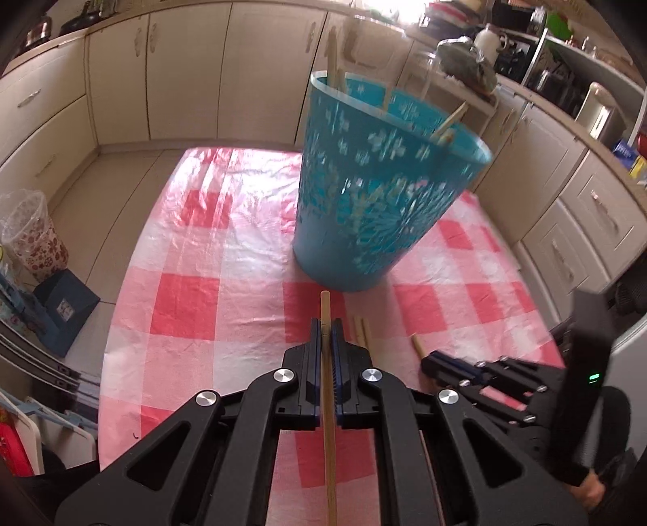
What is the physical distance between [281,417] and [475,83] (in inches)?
41.22

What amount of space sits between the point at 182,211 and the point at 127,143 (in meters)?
1.214

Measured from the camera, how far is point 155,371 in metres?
0.138

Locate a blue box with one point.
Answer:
(67, 308)

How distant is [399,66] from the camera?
30.22 inches

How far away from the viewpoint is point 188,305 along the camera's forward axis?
0.585 ft

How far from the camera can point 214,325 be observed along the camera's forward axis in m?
0.176

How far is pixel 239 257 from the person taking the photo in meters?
0.220

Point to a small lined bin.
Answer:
[32,239]

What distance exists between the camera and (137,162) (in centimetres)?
89.0

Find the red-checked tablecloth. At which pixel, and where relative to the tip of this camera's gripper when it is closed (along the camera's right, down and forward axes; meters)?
(194, 300), offset (-0.103, -0.005, 0.052)

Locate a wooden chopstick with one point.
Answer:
(328, 405)

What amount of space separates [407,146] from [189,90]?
1134 mm

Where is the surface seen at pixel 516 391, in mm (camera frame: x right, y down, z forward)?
(156, 103, 133)

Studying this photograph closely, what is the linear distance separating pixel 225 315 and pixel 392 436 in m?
0.162

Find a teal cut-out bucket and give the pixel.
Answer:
[380,182]

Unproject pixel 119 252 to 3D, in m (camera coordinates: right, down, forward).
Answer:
(-0.673, -0.036, 0.627)

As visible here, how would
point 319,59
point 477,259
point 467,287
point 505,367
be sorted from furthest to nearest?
point 319,59 → point 477,259 → point 467,287 → point 505,367

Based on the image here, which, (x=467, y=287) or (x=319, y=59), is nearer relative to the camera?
(x=467, y=287)

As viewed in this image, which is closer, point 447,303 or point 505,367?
point 505,367

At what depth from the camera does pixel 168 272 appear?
0.617 feet

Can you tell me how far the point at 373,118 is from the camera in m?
0.102
